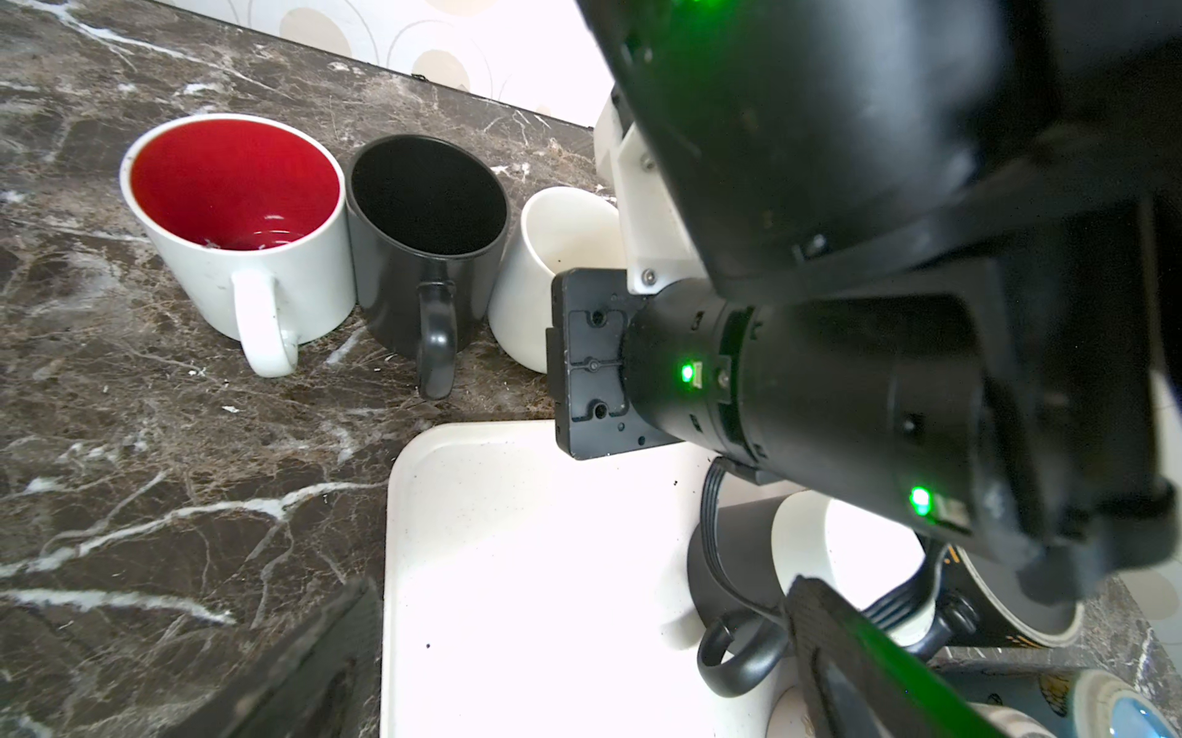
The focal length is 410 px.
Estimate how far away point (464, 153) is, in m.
0.236
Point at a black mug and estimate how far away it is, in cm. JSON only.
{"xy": [428, 203], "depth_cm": 25.5}
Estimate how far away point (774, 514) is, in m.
0.232
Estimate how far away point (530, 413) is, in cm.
28.5
